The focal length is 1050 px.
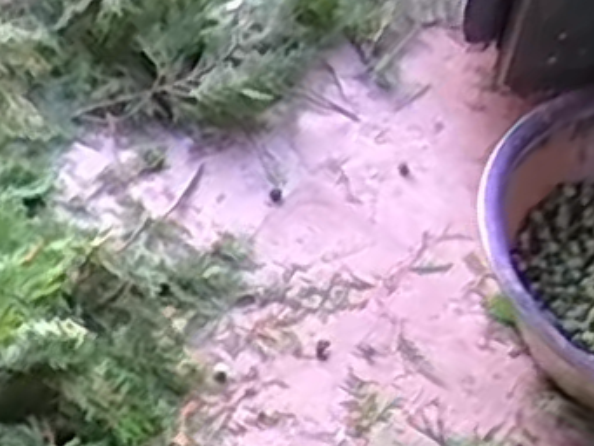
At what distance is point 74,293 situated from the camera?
1067 millimetres

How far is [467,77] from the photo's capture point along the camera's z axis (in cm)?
137.5

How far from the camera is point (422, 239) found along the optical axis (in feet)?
3.976

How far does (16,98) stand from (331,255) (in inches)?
16.55

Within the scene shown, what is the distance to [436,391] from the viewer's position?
110.9 centimetres

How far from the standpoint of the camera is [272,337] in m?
1.126

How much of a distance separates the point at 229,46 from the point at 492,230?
0.444 metres

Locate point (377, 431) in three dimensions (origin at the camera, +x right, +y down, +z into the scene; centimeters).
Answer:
(8.2, 21.4, 107.3)

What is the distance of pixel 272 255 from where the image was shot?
119.6 cm

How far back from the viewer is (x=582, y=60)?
127.2cm

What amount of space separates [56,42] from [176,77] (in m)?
0.156

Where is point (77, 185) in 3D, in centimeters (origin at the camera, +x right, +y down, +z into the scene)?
(-25.6, -4.3, 122.3)

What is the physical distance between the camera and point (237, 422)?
1056 mm

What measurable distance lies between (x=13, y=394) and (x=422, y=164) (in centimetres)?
58.0

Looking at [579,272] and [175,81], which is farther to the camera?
[175,81]

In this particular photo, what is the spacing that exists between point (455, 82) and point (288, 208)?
0.296m

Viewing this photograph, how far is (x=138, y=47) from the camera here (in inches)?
51.09

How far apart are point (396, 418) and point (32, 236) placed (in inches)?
17.02

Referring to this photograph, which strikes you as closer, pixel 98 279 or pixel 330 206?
pixel 98 279

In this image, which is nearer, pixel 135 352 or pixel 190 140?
pixel 135 352

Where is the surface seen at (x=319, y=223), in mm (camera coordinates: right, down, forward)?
(26, 2, 1236)
